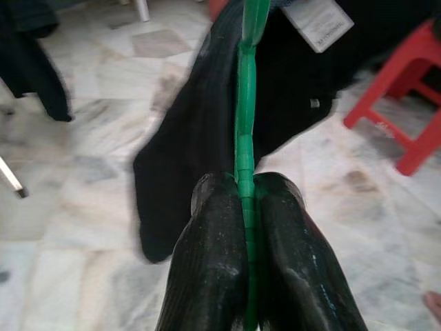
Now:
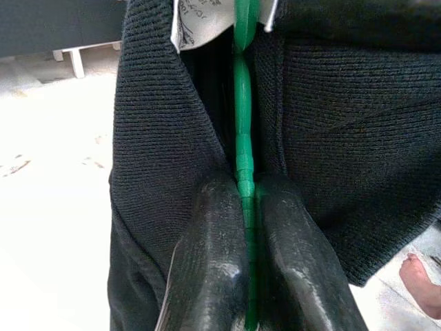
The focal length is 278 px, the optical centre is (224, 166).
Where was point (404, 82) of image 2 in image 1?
out of view
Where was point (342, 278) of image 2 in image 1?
on the gripper
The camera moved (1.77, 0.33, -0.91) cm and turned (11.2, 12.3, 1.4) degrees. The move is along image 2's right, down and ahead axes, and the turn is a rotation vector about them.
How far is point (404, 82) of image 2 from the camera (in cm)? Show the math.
In image 1: out of view, so can't triangulate
Depth ≈ 6.8 cm
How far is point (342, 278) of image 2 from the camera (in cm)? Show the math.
In image 1: it moves with the camera, so can't triangulate
Depth ≈ 5.7 cm
